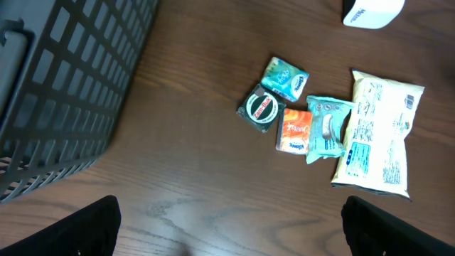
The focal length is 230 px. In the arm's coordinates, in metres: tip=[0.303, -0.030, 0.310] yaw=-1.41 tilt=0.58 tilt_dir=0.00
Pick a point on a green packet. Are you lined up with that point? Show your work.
Green packet: at (261, 109)
Going straight down, the gripper lands at: (209, 166)
Offset right in the image ≈ 0.086 m
Offset up in the image ≈ 0.101 m
Image right, in the arm's axes = (cos(yaw), sin(yaw)) = (cos(-1.41), sin(-1.41)) = (0.160, -0.987)
Image up, in the arm's axes = (-sin(yaw), cos(yaw)) = (0.987, 0.160)
Move = offset right × image right + offset up × image up = 0.086 × (0.160, -0.987) + 0.101 × (0.987, 0.160) = (0.113, -0.069) m
Target = tip + move = (0.303, -0.030) + (0.113, -0.069) = (0.416, -0.099) m
Distance to move = √(0.113² + (-0.069)²) = 0.132 m
Lined up (within 0.02 m)? 0.132 ≥ 0.02, so no
